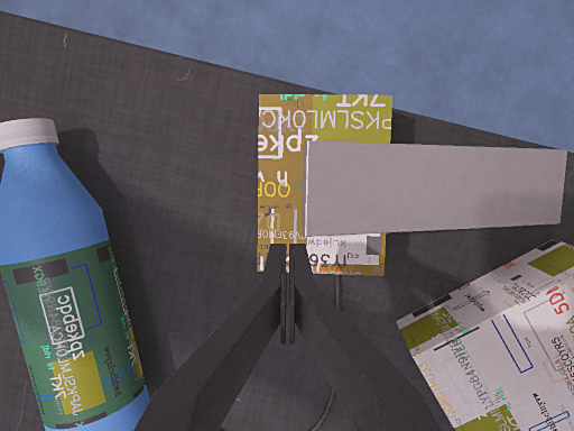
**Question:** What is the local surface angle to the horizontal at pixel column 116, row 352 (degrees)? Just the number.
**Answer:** 66

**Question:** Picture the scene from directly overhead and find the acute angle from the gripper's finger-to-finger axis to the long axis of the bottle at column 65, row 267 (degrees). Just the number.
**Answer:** 78

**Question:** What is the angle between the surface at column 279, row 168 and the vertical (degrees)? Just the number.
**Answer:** 90

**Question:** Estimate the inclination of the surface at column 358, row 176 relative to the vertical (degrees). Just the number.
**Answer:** 65

